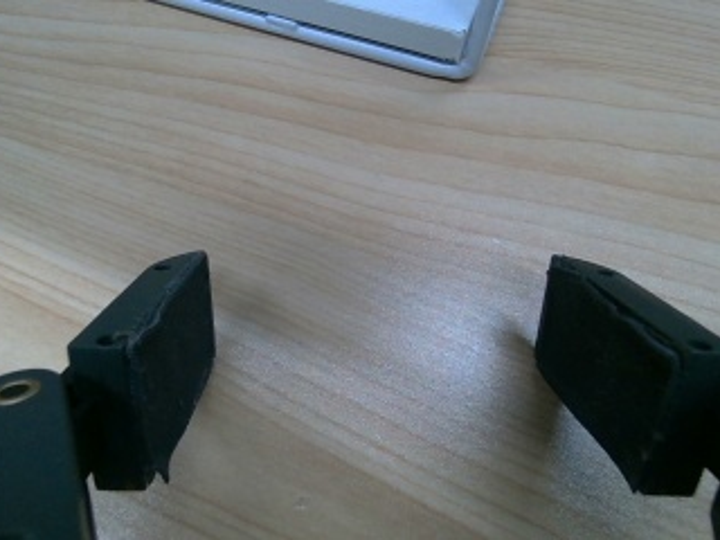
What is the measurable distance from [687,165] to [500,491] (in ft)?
0.33

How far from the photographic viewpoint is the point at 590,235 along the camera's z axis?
0.12 m

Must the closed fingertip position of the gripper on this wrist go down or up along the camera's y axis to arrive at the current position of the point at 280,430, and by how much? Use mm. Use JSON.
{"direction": "down", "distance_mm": 26}

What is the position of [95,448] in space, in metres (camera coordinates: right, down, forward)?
(-0.035, 0.023, 0.062)

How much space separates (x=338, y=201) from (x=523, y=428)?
2.63 inches

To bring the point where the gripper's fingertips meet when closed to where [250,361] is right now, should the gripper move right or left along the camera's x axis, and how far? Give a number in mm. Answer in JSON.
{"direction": "left", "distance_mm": 27}

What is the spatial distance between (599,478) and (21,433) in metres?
0.10

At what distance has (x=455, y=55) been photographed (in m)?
0.14

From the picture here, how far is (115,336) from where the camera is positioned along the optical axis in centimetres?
6.1

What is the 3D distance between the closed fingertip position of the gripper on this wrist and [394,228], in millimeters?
19

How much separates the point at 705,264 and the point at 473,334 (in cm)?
6.1

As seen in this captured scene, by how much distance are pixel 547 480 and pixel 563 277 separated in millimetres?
40

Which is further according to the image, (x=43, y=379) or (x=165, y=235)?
(x=165, y=235)

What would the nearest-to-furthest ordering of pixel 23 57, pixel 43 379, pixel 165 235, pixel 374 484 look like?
pixel 43 379
pixel 374 484
pixel 165 235
pixel 23 57

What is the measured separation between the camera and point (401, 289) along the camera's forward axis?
4.45 inches

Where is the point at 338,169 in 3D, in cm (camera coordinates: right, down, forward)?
(-0.6, -2.6, 12.8)

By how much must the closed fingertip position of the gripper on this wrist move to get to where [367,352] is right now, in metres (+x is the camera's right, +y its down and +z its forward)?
(-0.002, 0.011, -0.007)

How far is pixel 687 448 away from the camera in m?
0.07

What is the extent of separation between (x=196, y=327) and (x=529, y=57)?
0.13 m

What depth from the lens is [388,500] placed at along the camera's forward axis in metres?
0.09

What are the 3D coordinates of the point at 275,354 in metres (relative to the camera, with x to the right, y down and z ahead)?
(-0.018, 0.018, 0.104)

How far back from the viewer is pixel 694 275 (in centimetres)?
11.8

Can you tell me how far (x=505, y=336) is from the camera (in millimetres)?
109

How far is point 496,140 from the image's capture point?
135 mm

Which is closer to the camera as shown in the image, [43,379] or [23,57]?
[43,379]

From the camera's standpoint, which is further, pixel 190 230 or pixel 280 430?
pixel 190 230

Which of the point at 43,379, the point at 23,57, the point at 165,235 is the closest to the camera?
the point at 43,379
